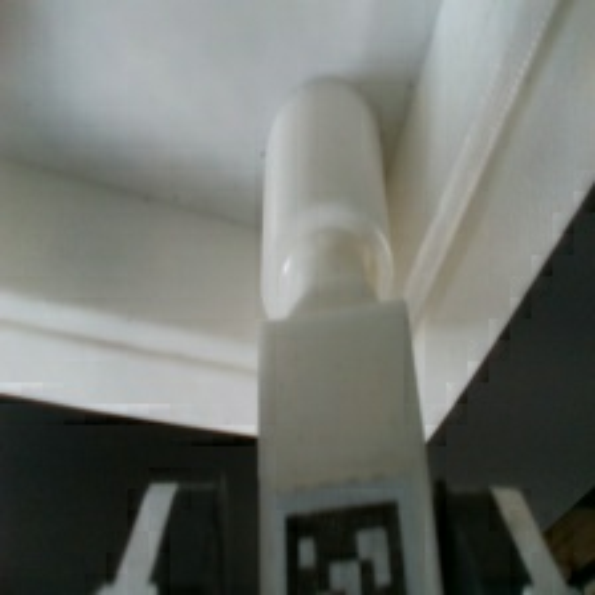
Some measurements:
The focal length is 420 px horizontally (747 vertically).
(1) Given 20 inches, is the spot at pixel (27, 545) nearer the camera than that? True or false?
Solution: True
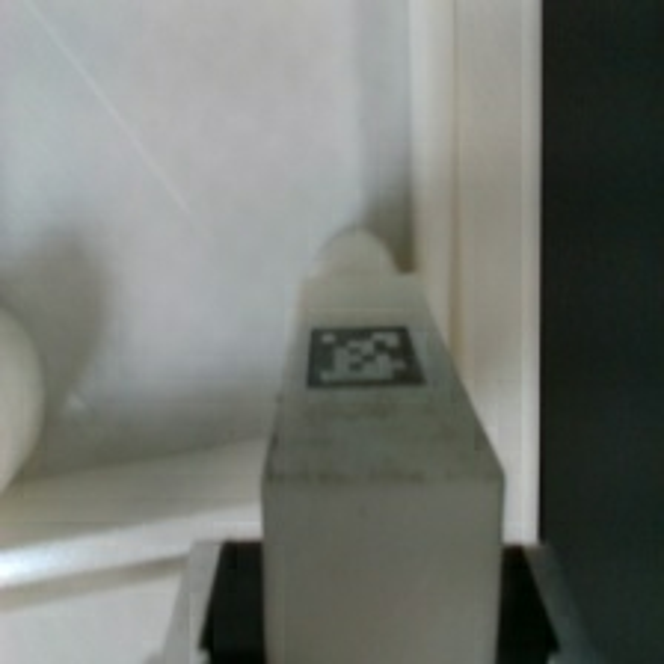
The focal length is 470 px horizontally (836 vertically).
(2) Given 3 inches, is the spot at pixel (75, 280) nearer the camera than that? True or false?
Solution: False
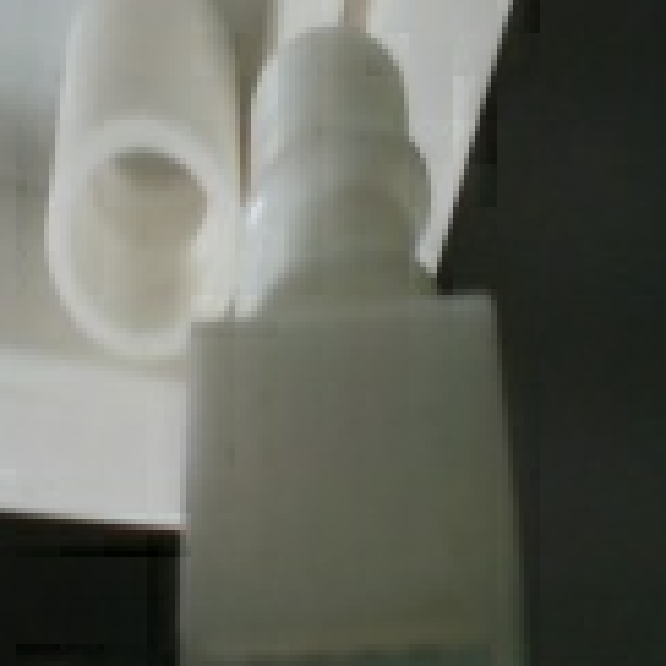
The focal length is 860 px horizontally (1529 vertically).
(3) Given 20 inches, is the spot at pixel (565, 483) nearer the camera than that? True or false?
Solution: True
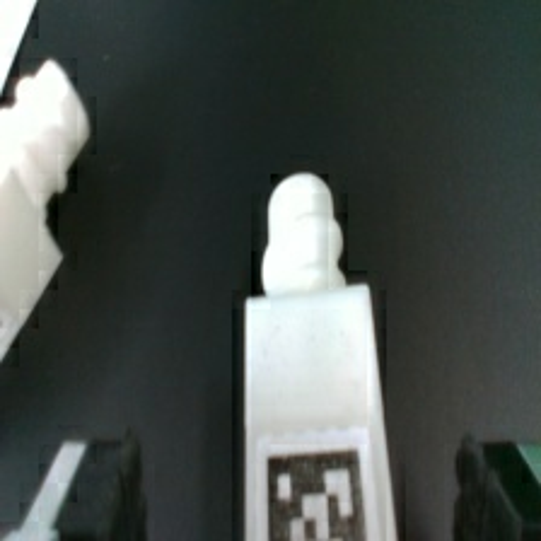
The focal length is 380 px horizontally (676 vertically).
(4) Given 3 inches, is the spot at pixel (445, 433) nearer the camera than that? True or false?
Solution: False
